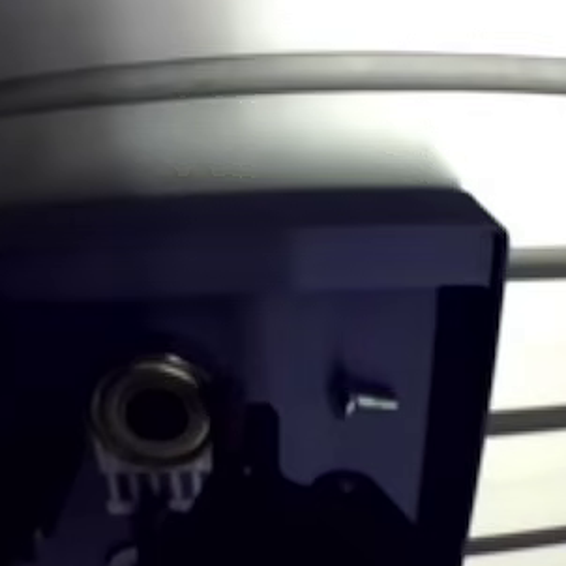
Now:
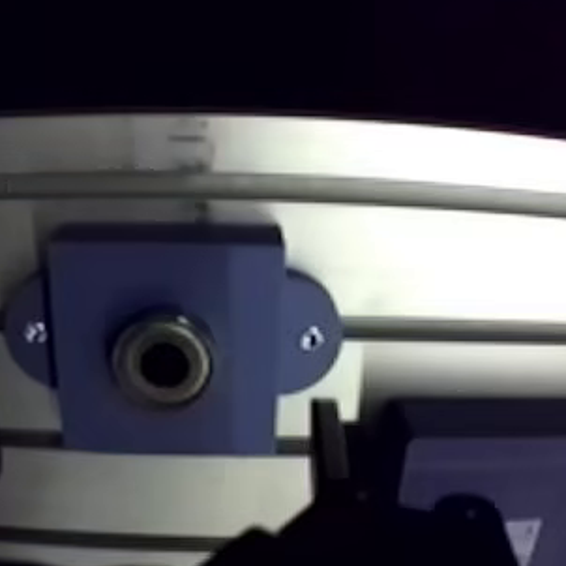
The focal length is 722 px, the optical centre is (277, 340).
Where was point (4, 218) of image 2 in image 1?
out of view
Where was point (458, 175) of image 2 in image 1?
out of view
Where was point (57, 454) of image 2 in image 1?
out of view
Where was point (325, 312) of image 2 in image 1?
out of view
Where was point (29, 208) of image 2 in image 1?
out of view
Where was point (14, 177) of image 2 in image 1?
out of view
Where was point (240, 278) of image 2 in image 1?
out of view
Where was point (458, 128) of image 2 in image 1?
out of view
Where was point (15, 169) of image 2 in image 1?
out of view
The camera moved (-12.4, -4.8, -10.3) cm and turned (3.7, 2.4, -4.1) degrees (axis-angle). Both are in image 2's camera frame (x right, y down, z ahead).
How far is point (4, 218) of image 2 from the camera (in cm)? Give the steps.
Match in image 1: out of view, so can't triangulate
Depth ~ 23.4 cm
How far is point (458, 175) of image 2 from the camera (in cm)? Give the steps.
Match in image 1: out of view, so can't triangulate
Depth ~ 23.6 cm
